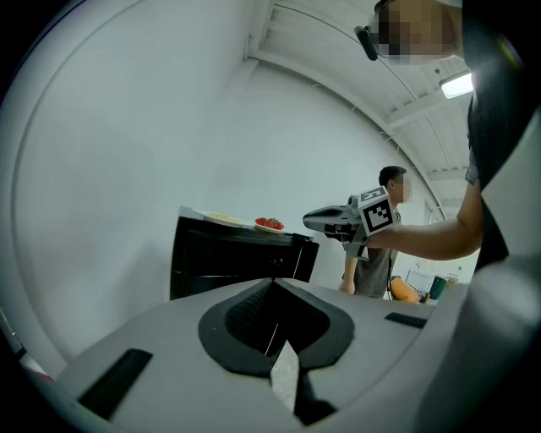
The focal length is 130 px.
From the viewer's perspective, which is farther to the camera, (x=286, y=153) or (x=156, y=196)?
(x=286, y=153)

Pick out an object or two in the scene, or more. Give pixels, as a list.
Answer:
- fridge (227, 263)

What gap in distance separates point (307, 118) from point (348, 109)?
2.584 feet

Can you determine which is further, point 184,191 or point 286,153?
point 286,153

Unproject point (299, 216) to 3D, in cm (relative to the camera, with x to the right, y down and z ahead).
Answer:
(24.8, 1.0, 111.5)

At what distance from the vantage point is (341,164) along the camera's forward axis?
1210 millimetres

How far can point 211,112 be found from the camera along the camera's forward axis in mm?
853

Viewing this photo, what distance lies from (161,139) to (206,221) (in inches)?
38.21

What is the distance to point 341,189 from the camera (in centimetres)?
121.4

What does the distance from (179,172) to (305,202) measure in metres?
1.047

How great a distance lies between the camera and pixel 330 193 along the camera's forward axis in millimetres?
1182

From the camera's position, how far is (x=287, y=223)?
1091mm

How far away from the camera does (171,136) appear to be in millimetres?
714

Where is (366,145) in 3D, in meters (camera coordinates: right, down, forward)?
(1.232, -0.912, 1.314)

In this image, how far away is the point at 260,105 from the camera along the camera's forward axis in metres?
0.977

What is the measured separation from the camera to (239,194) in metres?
0.981

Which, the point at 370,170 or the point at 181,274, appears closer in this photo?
the point at 181,274

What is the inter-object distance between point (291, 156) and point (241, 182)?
50.1 centimetres
